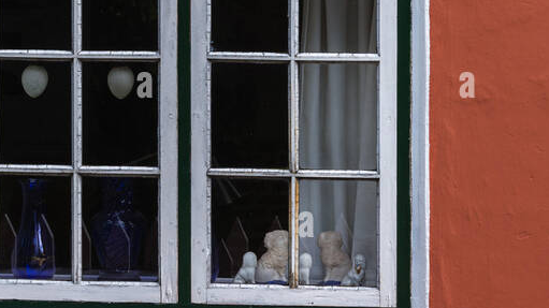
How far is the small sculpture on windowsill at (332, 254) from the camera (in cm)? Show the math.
Edge pixels: (330, 230), (338, 285)
Actual size: about 19.8 cm
Size in pixels = sqrt((338 - 330)^2 + (285 - 230)^2) = 56 px
Focal length: about 1180 px
Distance = focal length * actual size / size in pixels = 1180 * 19.8 / 56 = 417.2 cm
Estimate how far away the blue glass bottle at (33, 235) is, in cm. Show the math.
Edge pixels: (33, 178), (33, 279)
Actual size: about 36.8 cm
Size in pixels = 279 - 178 = 101 px
Distance = focal length * actual size / size in pixels = 1180 * 36.8 / 101 = 429.9 cm
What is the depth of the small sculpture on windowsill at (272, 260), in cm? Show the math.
Edge pixels: (274, 229), (270, 283)
Actual size: about 19.4 cm
Size in pixels = sqrt((274 - 270)^2 + (283 - 229)^2) = 54 px
Distance = focal length * actual size / size in pixels = 1180 * 19.4 / 54 = 423.9 cm
